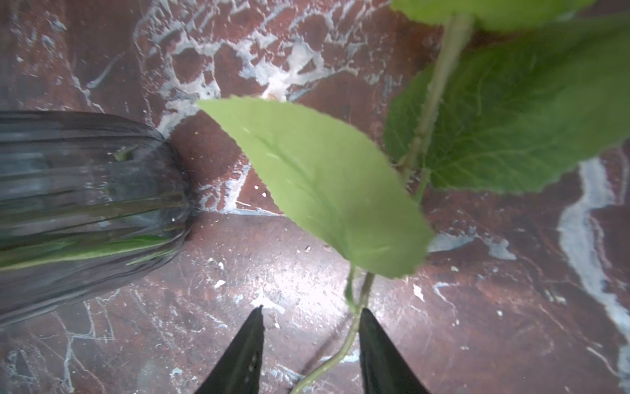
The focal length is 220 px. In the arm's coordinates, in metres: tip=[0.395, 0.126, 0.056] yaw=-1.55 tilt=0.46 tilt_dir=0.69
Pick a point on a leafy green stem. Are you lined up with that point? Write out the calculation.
Leafy green stem: pixel (368, 281)
Where the gripper would land: (331, 275)
Error right in the image ≈ 0.022 m
Error up in the image ≈ 0.000 m
Image right, in the arm's axes = (cos(yaw), sin(yaw)) = (cos(-1.55), sin(-1.55)) = (0.021, -1.000)
Image up, in the arm's axes = (-sin(yaw), cos(yaw)) = (1.000, 0.021)
Move = error right * image right + error up * image up = 0.022 * (0.021, -1.000) + 0.000 * (1.000, 0.021) = (0.000, -0.022) m
New position = tip + move = (0.395, 0.126) + (0.000, -0.022) = (0.395, 0.104) m
Distance to move = sqrt(0.000^2 + (-0.022)^2) = 0.022 m
Lined up (within 0.02 m)? 0.022 >= 0.02, so no
